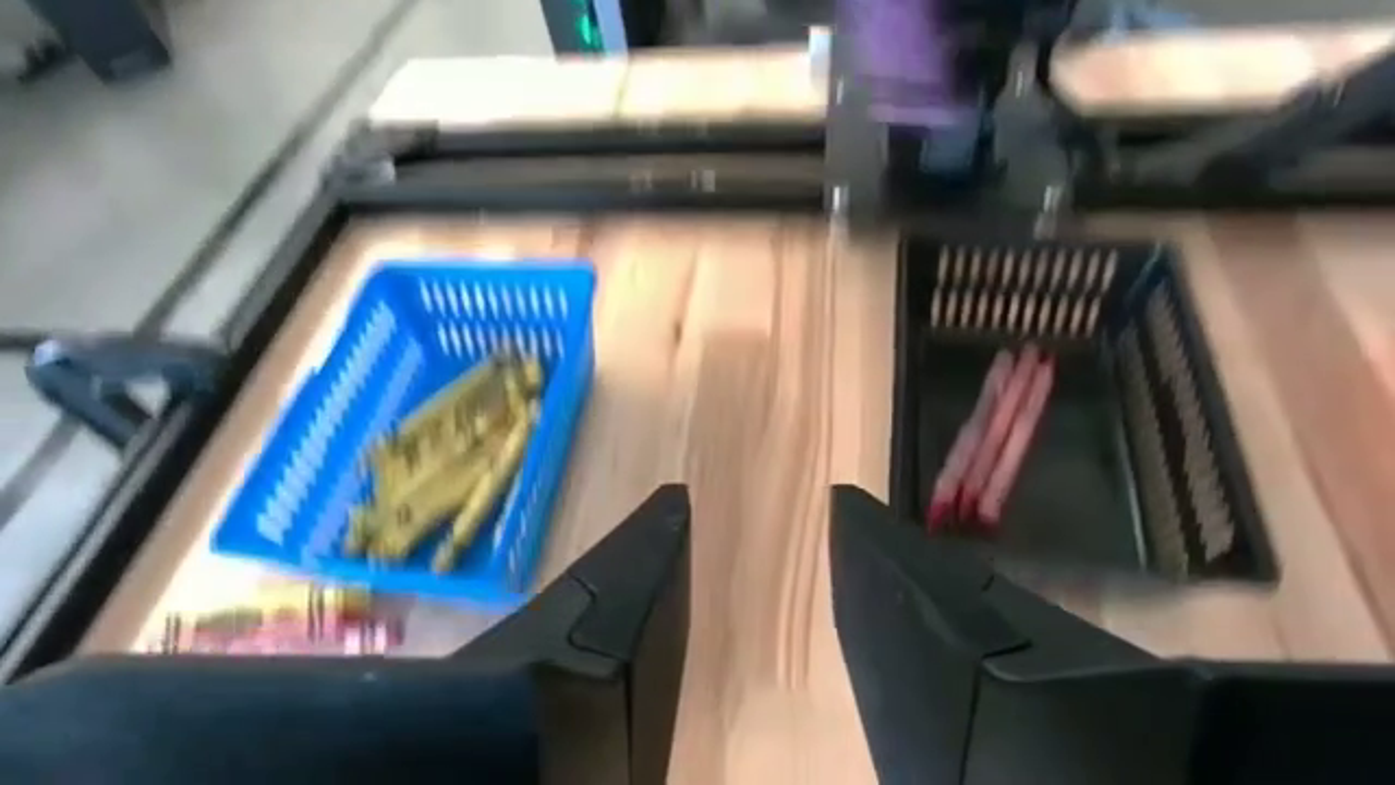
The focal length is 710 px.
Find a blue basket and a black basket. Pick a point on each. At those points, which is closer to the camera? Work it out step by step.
Blue basket: at (439, 315), depth ≈ 35.2 cm
Black basket: at (1130, 500), depth ≈ 27.9 cm
Compare the depths: 27.9 < 35.2
Closer: black basket
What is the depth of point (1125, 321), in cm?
30.8
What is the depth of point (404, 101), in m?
0.533
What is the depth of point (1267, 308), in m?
0.331
